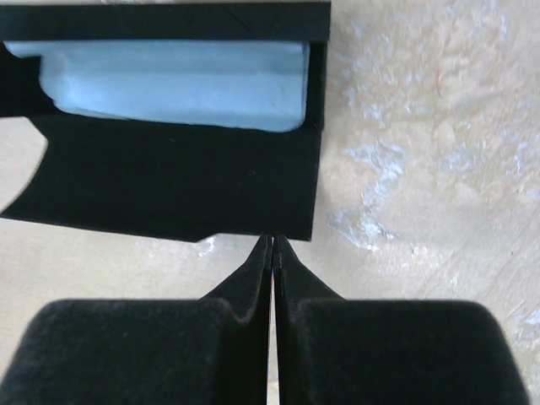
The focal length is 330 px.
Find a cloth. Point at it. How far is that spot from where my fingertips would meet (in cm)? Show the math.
Where the fingertips would meet: at (273, 242), depth ≈ 15.0 cm
Cloth: at (177, 80), depth ≈ 17.1 cm
Ahead = object depth - fingertip depth = 17.1 - 15.0 = 2.1 cm
Right of the fingertips ≈ -5.0 cm
Down from the fingertips ≈ -8.1 cm
Total distance = √(ahead² + right² + down²) = √(2.1² + (-5.0)² + (-8.1)²) = 9.7 cm
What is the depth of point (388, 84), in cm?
16.0
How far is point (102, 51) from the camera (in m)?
0.153
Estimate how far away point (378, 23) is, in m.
0.154
